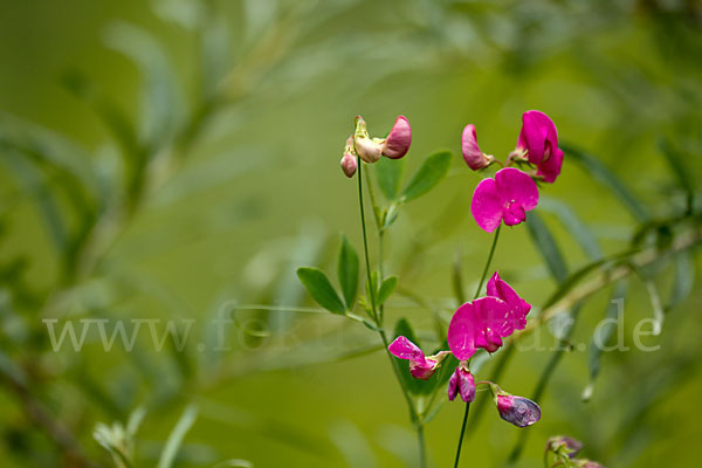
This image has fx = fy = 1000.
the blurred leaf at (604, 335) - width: 5 millimeters
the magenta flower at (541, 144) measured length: 18 millimeters
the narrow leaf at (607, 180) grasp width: 4 millimeters
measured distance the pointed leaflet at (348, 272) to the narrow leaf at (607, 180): 97 millimeters
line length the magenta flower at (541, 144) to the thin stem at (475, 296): 39 millimeters
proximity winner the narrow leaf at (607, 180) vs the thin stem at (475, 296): the thin stem
